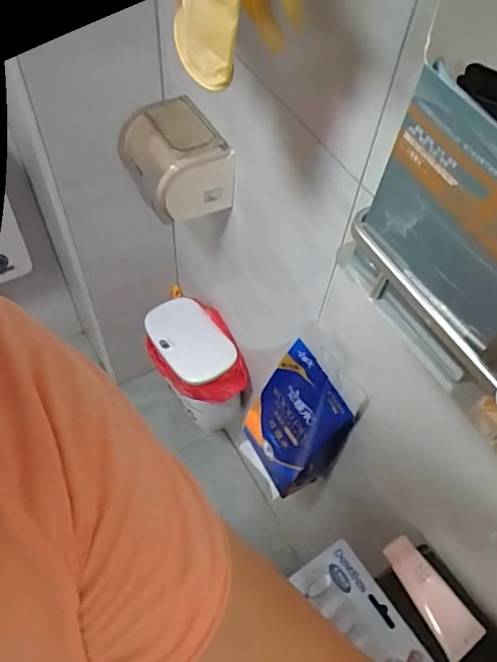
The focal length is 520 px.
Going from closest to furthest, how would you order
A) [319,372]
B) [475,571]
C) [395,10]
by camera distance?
[395,10] → [475,571] → [319,372]

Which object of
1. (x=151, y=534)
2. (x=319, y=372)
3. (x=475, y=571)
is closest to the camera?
(x=151, y=534)

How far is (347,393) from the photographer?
77.7cm

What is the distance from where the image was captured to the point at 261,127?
711 millimetres

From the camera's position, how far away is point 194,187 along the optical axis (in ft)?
2.764

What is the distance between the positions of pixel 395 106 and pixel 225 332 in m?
0.779

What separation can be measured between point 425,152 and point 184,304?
101.1cm

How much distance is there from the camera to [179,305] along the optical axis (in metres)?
1.272

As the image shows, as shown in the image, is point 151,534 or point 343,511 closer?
point 151,534

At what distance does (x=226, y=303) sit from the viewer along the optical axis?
3.784 ft

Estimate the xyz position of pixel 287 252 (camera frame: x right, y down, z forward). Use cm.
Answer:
(6.1, -12.5, 82.5)

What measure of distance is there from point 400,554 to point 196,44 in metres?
0.643

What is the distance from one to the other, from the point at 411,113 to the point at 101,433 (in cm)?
23.4

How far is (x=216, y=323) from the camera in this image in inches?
48.14

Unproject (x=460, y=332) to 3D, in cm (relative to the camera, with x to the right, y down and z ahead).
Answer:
(13.0, 0.1, 31.8)

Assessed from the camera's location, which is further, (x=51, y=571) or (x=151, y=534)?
(x=151, y=534)

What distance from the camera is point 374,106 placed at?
1.712 feet

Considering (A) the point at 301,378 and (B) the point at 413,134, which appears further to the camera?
(A) the point at 301,378

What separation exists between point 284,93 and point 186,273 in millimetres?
657

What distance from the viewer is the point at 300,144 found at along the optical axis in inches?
25.37

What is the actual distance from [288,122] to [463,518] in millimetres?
553

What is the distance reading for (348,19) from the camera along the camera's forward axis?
1.630 feet

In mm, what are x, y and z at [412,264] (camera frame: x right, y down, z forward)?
(105, -43, 334)
